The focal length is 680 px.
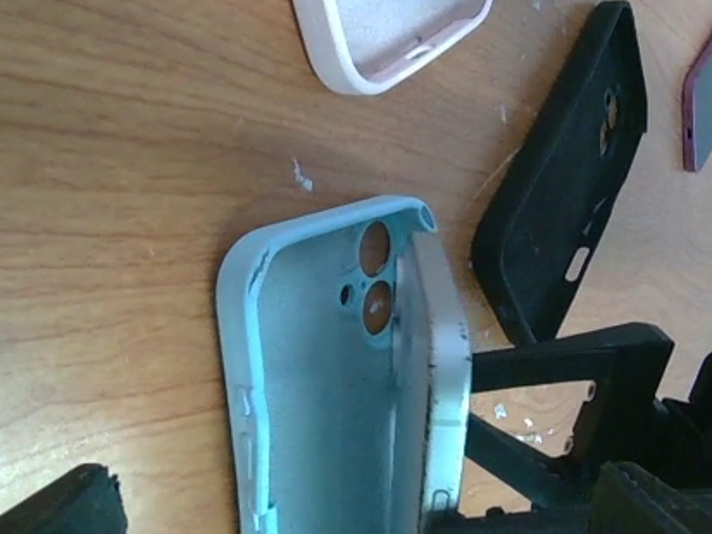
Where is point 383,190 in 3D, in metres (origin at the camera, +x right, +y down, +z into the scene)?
(0.008, -0.022, 0.194)

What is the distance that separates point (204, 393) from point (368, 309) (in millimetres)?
59

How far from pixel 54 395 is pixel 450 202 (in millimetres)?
140

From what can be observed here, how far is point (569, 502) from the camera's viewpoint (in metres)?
0.207

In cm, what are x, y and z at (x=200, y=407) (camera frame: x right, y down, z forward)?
(-3.5, 3.2, 15.3)

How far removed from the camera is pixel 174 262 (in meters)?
0.141

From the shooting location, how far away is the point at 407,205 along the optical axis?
0.187 metres

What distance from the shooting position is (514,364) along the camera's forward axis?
0.652ft

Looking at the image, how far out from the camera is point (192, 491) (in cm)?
15.5

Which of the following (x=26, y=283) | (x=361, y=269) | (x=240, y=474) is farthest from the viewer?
(x=361, y=269)

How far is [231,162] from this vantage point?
0.488 ft

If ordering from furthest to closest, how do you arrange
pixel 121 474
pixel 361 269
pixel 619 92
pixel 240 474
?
pixel 619 92 → pixel 361 269 → pixel 240 474 → pixel 121 474

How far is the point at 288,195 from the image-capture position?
16.4 centimetres

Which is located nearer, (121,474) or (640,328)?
(121,474)

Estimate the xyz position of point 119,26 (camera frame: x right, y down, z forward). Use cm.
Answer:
(-4.3, -4.4, 12.2)

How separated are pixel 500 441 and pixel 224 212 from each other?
0.113 meters

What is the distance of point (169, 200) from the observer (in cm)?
13.7

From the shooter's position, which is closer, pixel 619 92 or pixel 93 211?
pixel 93 211

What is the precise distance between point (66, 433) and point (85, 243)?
37mm

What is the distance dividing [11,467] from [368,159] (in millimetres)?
114

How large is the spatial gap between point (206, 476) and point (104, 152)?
0.259 feet

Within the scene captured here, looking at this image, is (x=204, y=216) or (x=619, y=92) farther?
(x=619, y=92)

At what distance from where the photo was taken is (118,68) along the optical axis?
0.405ft
